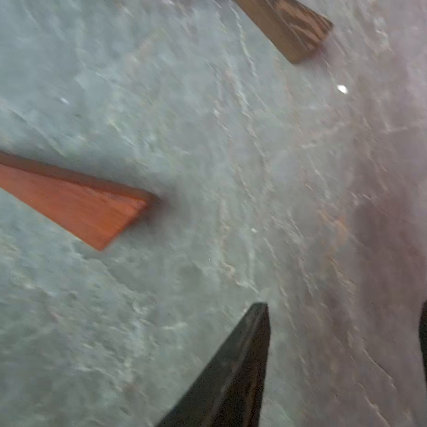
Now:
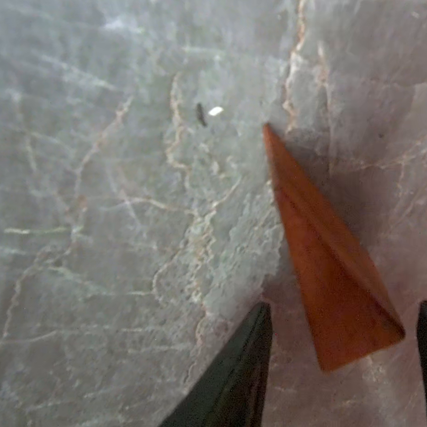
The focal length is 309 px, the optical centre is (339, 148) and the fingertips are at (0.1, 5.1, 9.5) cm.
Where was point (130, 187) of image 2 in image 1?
out of view
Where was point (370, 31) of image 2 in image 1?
[15, 68]
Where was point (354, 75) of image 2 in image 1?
[26, 93]
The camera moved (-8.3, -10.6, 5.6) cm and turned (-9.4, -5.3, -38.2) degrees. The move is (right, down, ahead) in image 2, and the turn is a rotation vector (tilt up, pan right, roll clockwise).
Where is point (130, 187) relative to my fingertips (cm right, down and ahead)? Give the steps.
In image 1: out of view, so can't triangulate
Estimated depth ≈ 7.8 cm
Right of the camera = (x - centre x) · depth / focal length = (130 - 339) · 7.8 / 309 = -5.3 cm
Down from the camera = (y - centre y) · depth / focal length = (187 - 148) · 7.8 / 309 = 1.0 cm
From the fingertips = (right, down, depth) - fingertips = (-5.3, 1.0, 7.8) - (0.1, 5.1, 9.5) = (-5.4, -4.1, -1.7) cm
Between the fingers? no
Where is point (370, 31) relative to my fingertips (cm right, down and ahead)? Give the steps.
In image 1: (15, 68)
Lens distortion: small
Corrected for the turn = (15, 68) rotated by (9.4, 5.3, 38.2) degrees = (172, -162)
Shift in x = 172 - 370 = -198 px
Pixels from centre = 172 - 339 = -167 px
Depth = (focal length · move right - pixels from centre · move ahead) / shift = (309 · (-8.3) - (-167) · 5.6) / (-198) = (-2564.7 - (-935.2)) / (-198) = -1629.5 / (-198) = 8.2 cm
Right of the camera ≈ 0.8 cm
Down from the camera ≈ -2.9 cm
From the fingertips = (right, down, depth) - fingertips = (0.8, -2.9, 8.2) - (0.1, 5.1, 9.5) = (0.7, -8.0, -1.3) cm
Between the fingers? no
